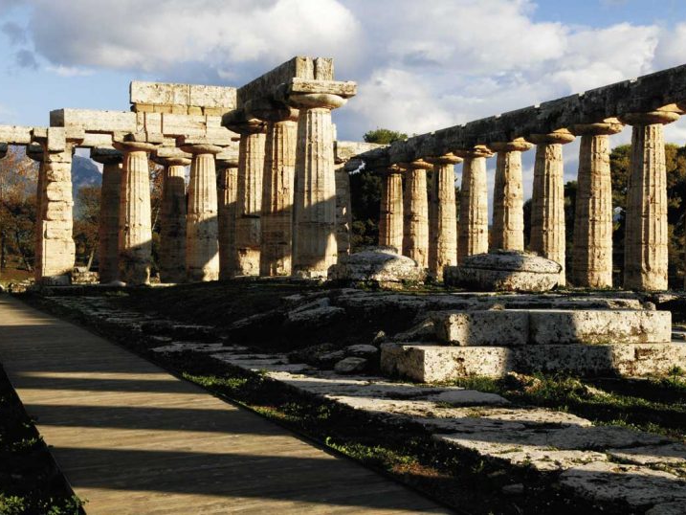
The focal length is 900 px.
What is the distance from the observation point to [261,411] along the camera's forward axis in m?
8.78

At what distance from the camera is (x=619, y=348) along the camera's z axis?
11289 mm

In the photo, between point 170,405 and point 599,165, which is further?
point 599,165

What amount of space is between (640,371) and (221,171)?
32.0 metres

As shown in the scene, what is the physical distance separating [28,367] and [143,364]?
5.02 feet

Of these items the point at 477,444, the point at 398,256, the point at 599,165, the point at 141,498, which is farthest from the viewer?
the point at 599,165

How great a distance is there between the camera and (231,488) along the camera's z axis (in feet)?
19.6

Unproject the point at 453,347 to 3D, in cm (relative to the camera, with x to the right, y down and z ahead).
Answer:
(134, 109, 1092)

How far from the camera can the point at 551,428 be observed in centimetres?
774

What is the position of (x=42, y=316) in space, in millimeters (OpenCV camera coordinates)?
(-7519, 1473, 22538)

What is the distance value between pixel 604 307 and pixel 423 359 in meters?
4.02

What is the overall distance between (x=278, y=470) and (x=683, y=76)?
20293 millimetres

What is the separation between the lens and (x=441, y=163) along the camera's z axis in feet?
125

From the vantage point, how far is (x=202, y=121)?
116 feet

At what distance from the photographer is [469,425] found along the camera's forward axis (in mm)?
7799

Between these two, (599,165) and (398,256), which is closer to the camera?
(398,256)

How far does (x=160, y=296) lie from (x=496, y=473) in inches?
855

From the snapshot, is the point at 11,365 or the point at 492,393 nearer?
the point at 492,393

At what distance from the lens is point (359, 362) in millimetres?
11413

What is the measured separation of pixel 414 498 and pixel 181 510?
148cm

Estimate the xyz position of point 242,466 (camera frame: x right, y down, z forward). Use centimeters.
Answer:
(-73, 152, 654)

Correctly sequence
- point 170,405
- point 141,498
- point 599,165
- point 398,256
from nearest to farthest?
point 141,498
point 170,405
point 398,256
point 599,165

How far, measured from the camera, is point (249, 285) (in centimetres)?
2456
